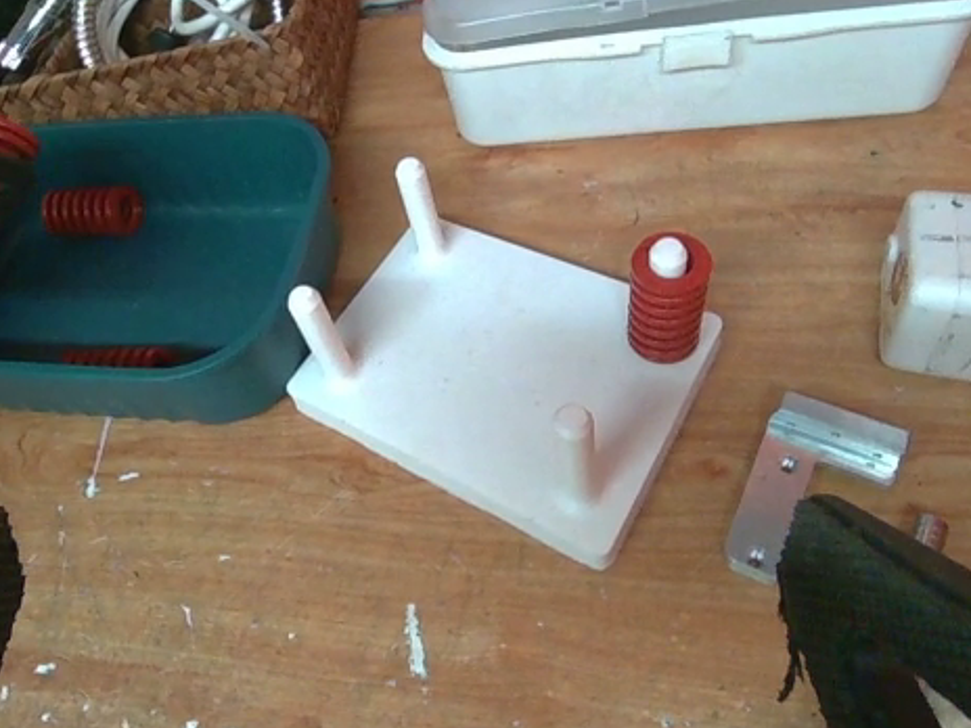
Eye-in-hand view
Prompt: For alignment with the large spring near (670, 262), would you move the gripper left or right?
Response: Looks like right.

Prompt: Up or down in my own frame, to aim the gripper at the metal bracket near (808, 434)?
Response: The gripper should go down.

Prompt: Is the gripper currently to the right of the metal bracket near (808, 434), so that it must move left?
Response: No

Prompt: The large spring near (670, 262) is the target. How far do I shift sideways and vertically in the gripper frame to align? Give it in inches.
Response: Move the gripper 4.0 in right and 2.6 in down.

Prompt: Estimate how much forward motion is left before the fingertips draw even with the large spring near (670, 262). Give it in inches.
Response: Around 8.0 in forward.

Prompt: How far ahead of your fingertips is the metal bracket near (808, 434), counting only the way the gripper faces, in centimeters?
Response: Estimated 17.8 cm.

